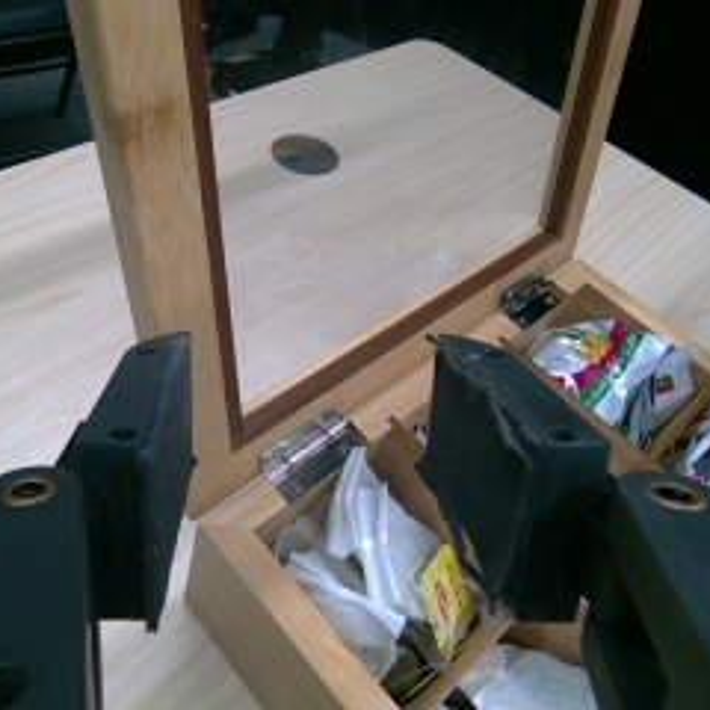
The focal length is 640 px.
To crop this photo so the lid at x=335, y=202 is cut out but the yellow tag at x=445, y=596 stays in, which side should be trimmed: right or left?
Left.

Sweeping a vertical line from the image's left edge toward its right, would it reach the hinge at x=306, y=457 before the yellow tag at x=445, y=596?
Yes.

If the photo were read like a map with north at the top, which of the lid at x=335, y=202 or the hinge at x=306, y=457 would be further south?
The hinge.

If you convert top-origin pixel y to y-up coordinates using y' = height - y, which has the larger y', the hinge at x=306, y=457 or the lid at x=335, y=202?
The lid.

